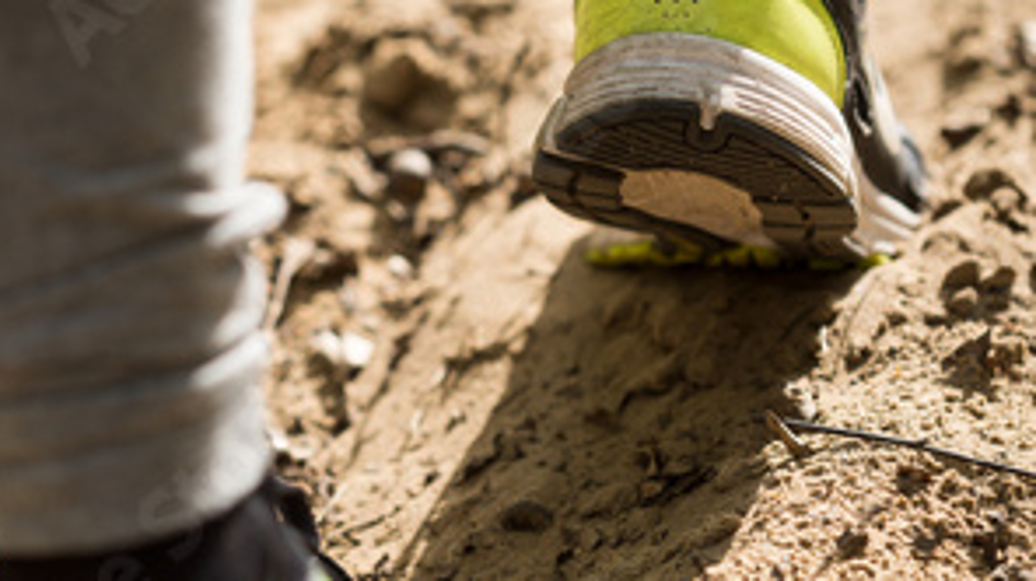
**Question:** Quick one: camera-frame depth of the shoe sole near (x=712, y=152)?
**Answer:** 25.9 inches

